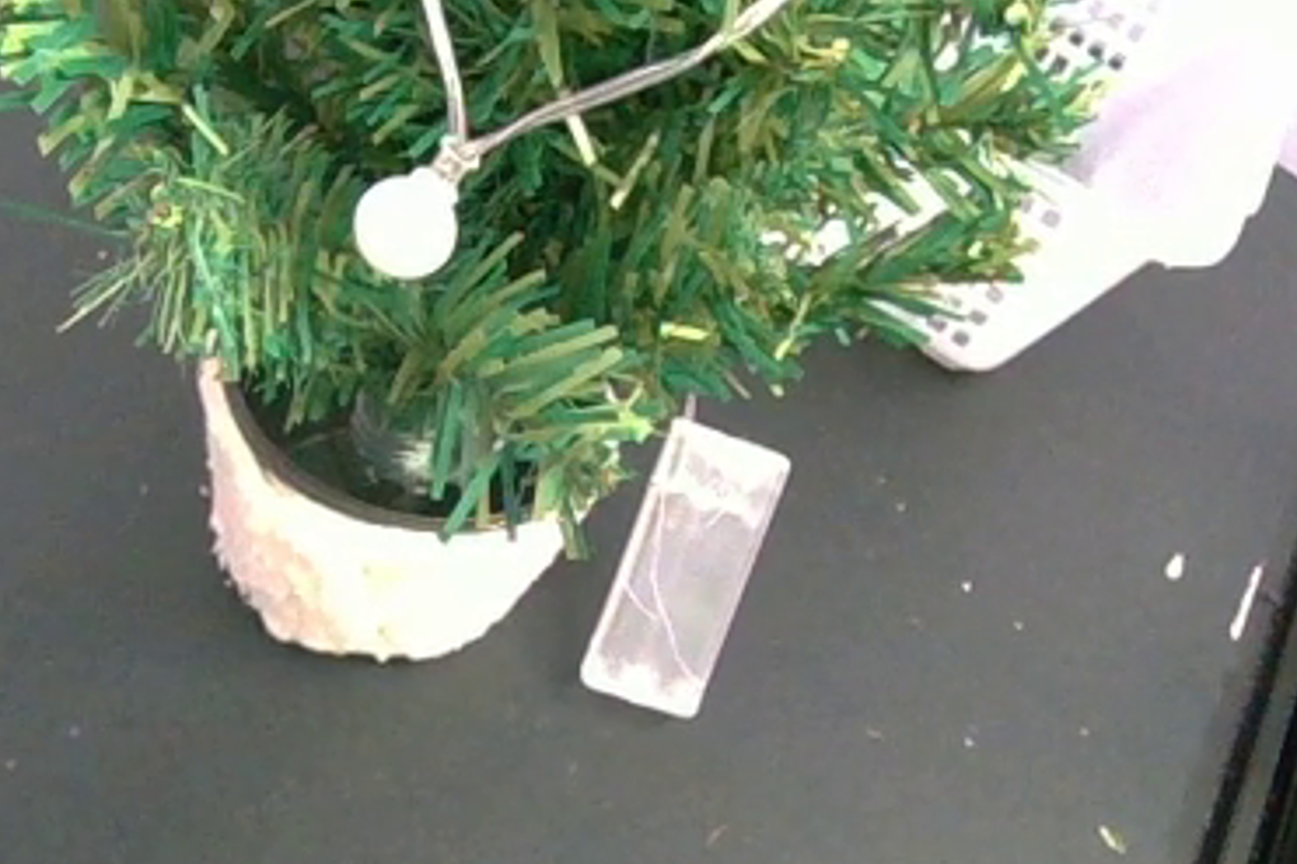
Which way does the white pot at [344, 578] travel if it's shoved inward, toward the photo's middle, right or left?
Right
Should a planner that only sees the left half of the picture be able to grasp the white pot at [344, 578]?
Yes
